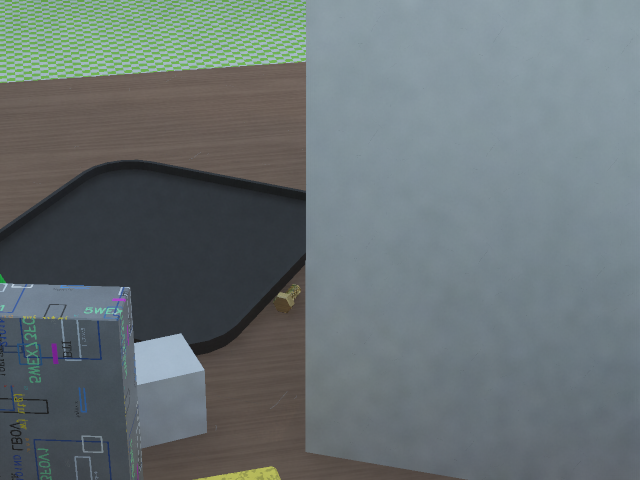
Question: Which is closer: the cube @ (169,390), the tray @ (165,245)?
Answer: The cube

Question: Which one is deeper in the image, the bolt @ (286,299) or the spot at pixel (303,477)?
Answer: The bolt @ (286,299)

Question: From where this photo was taken, how far away is the spot at pixel (539,296), in centimetres?
Answer: 84.5 centimetres

Question: the spot at pixel (188,2) or the spot at pixel (389,365) nearer to camera
Answer: The spot at pixel (389,365)

Question: Guess how far the spot at pixel (425,75) is from the lens. (Unit: centimetres)
Answer: 79.9 centimetres

Question: the camera and the spot at pixel (152,389) less than 200 centimetres apart?
Answer: Yep

Question: Could you tell me how far apart the bolt @ (286,299) and the tray @ (165,245) really are, in centimetres?
Answer: 16.4 centimetres

